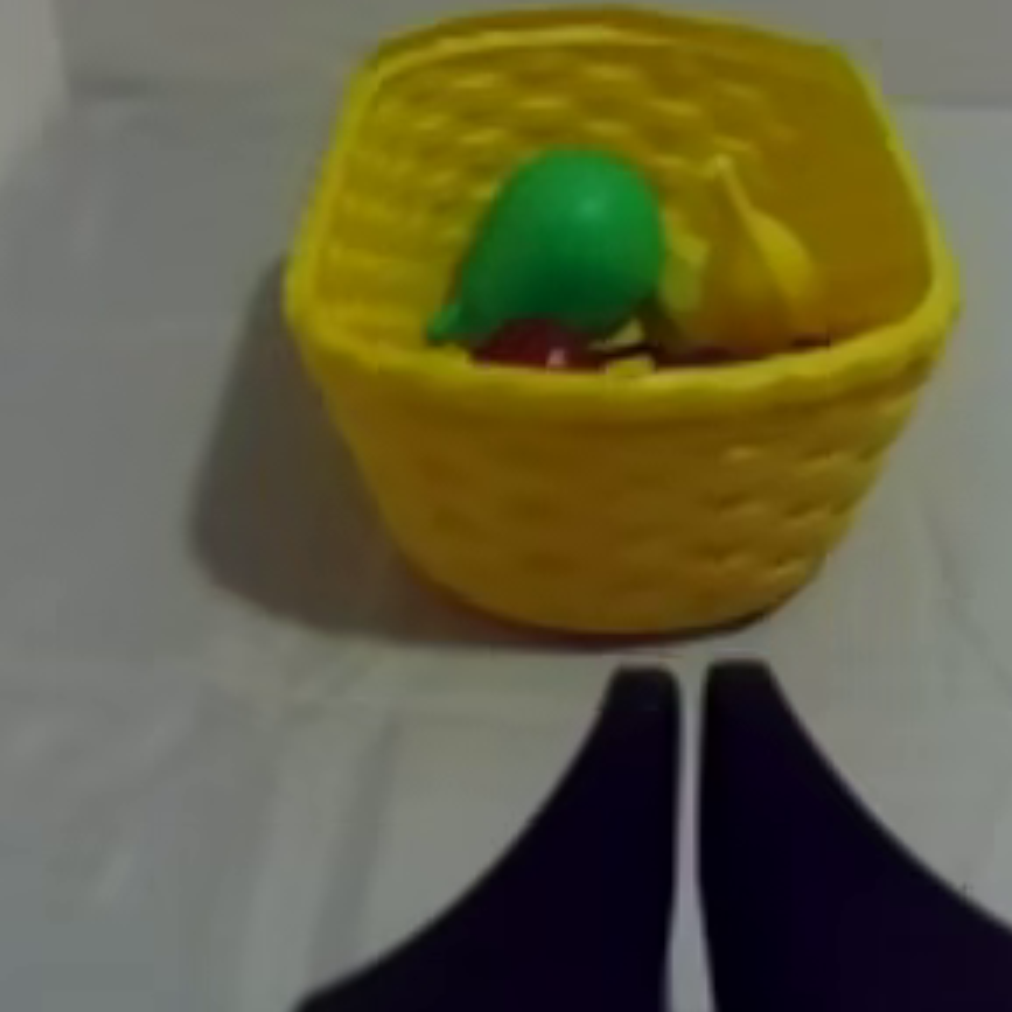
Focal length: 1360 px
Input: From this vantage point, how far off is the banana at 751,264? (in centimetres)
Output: roughly 47.3 centimetres
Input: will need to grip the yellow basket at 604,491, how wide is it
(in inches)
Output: roughly 7.3 inches
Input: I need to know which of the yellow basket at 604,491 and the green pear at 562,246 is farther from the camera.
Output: the green pear
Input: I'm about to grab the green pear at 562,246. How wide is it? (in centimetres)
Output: roughly 7.0 centimetres
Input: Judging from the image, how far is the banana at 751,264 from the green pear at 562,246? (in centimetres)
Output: roughly 6.6 centimetres
